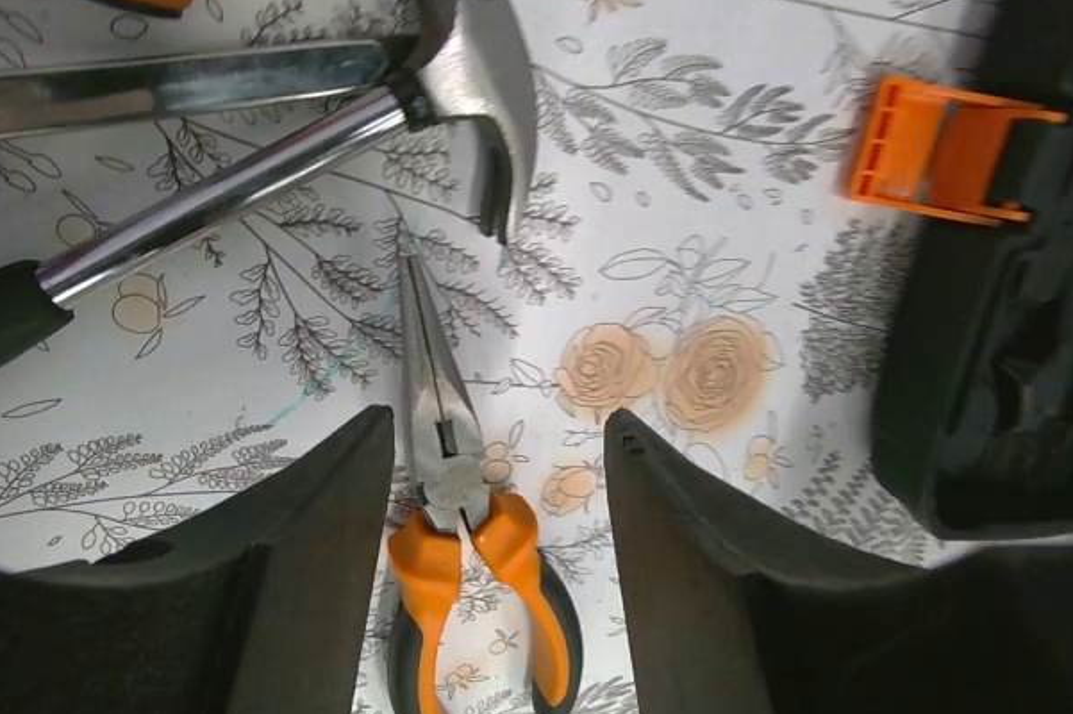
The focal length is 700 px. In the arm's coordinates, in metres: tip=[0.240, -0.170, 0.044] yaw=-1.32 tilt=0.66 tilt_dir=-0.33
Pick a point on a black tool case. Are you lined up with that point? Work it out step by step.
Black tool case: at (1014, 423)
Going straight down, the gripper lands at: (459, 380)
Error right in the image: about 0.213 m
Error up in the image: about -0.050 m
Image right, in the arm's axes = (cos(yaw), sin(yaw)) = (cos(-1.32), sin(-1.32)) = (0.248, -0.969)
Image up, in the arm's axes = (-sin(yaw), cos(yaw)) = (0.969, 0.248)
Move = error right * image right + error up * image up = 0.213 * (0.248, -0.969) + (-0.050) * (0.969, 0.248) = (0.004, -0.219) m
Goal = tip + move = (0.240, -0.170) + (0.004, -0.219) = (0.244, -0.389) m
Length of the move = sqrt(0.004^2 + (-0.219)^2) = 0.219 m
Lined up (within 0.02 m)? 0.219 >= 0.02, so no
